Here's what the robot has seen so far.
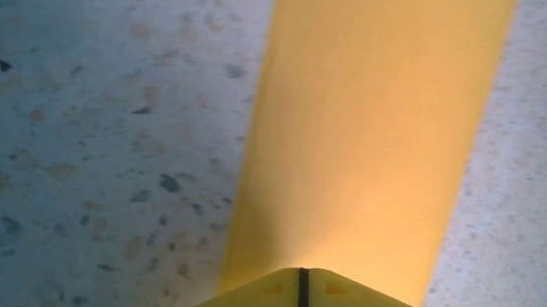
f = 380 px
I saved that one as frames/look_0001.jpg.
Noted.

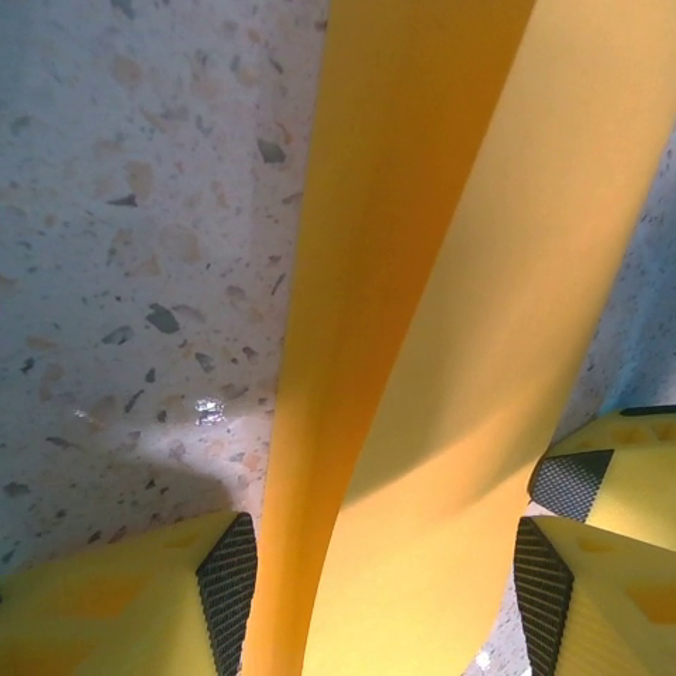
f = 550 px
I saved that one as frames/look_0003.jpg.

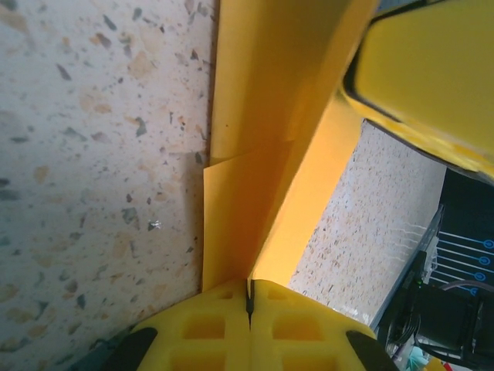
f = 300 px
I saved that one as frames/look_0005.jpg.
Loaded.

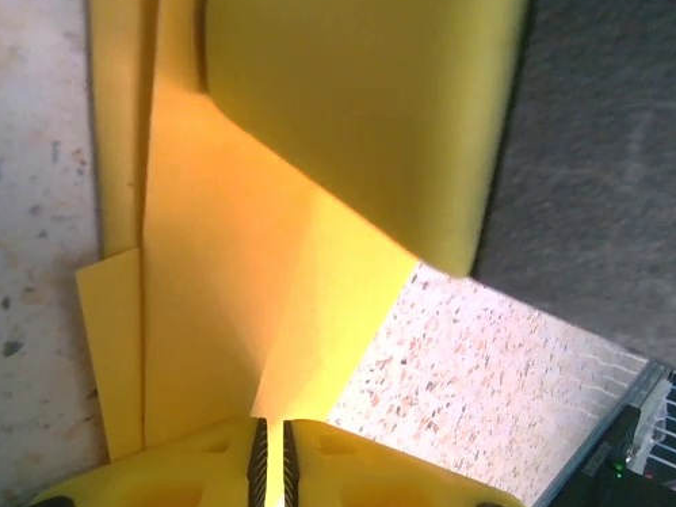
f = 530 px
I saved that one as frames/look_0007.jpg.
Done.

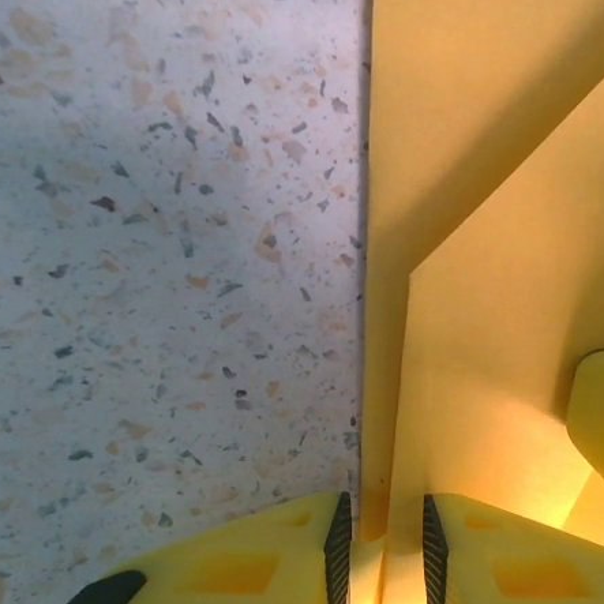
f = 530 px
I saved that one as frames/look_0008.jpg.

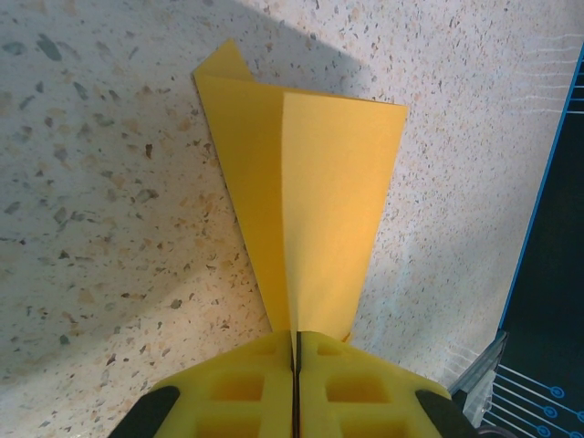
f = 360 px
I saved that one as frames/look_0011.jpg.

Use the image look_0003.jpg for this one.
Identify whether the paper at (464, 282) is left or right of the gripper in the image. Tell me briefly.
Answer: The paper at (464, 282) lies to the gripper's right.
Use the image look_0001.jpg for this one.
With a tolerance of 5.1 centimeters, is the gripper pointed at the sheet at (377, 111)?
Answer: Yes
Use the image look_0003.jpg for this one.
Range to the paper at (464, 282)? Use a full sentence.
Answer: The distance between the lens and the paper at (464, 282) is 9.6 centimeters.
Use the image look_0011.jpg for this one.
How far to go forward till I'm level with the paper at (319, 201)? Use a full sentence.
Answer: The along-axis distance from the fingertips to the paper at (319, 201) works out to 6.4 centimeters.
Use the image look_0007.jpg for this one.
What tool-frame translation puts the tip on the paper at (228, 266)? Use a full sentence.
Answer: I can touch the paper at (228, 266) with my fingertips by moving 0.8 centimeters left, 3.2 centimeters up and 0.7 centimeters forward.
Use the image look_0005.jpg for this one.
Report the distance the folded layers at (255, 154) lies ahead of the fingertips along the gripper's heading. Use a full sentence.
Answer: Along the tool axis, the folded layers at (255, 154) sit beyond the tool tip by 1.2 centimeters.
